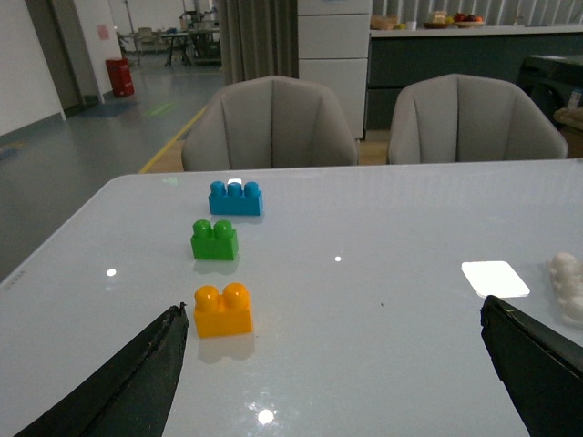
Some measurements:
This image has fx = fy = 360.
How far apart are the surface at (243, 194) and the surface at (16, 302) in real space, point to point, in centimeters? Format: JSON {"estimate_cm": 37.3}
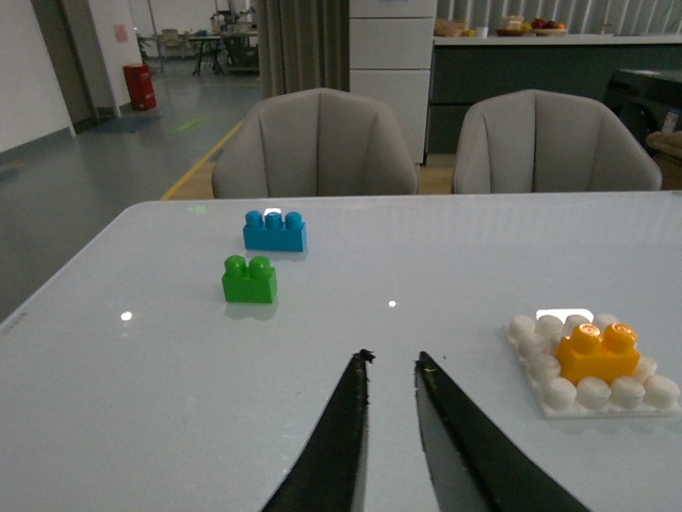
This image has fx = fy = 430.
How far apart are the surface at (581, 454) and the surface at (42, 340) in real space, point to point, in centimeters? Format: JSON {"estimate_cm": 57.8}
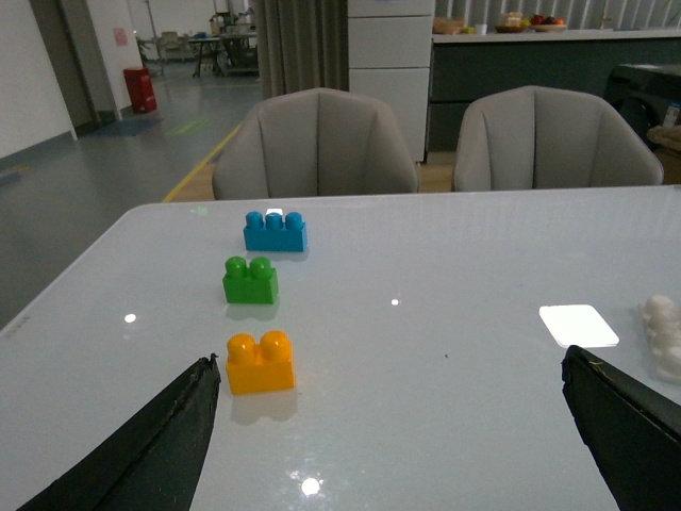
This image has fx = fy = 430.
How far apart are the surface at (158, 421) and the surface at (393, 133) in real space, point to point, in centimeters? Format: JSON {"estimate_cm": 101.0}
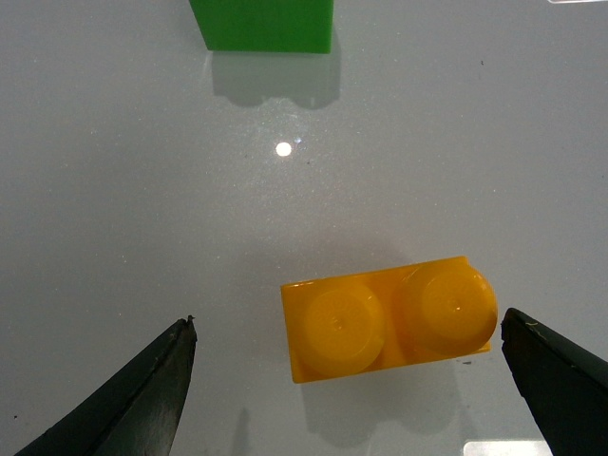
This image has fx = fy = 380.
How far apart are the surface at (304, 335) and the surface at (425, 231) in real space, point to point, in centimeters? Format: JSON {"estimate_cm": 9.1}
